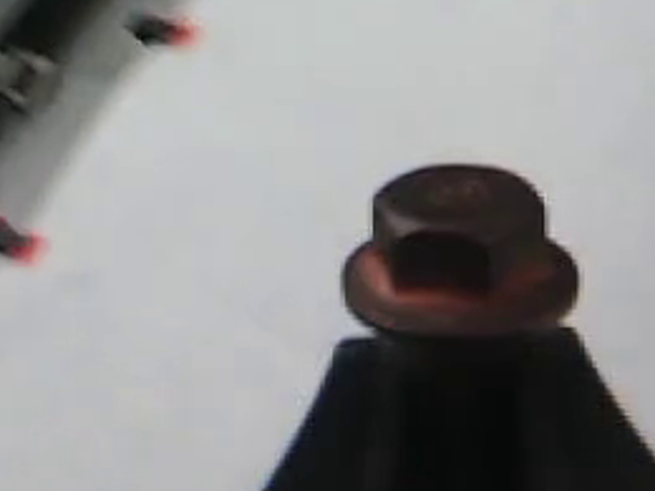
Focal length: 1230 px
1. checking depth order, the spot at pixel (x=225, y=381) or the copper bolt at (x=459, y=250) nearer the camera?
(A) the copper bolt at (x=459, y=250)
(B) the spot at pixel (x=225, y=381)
A
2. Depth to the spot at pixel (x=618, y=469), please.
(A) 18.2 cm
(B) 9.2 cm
B
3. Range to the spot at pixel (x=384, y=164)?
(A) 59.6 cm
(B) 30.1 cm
A
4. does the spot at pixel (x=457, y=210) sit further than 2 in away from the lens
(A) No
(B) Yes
B
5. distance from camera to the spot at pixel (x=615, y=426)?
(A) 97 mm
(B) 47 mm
A
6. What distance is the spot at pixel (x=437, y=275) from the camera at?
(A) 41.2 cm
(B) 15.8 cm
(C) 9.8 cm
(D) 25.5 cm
C
